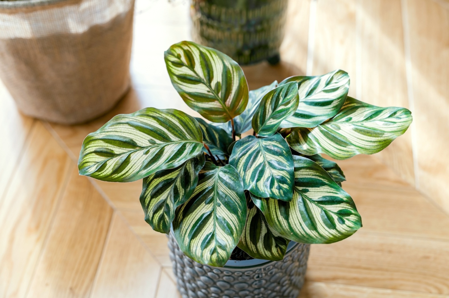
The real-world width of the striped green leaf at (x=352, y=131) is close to 6.1 cm.
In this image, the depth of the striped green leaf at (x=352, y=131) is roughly 68.1 cm.
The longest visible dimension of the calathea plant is 34.9 cm.
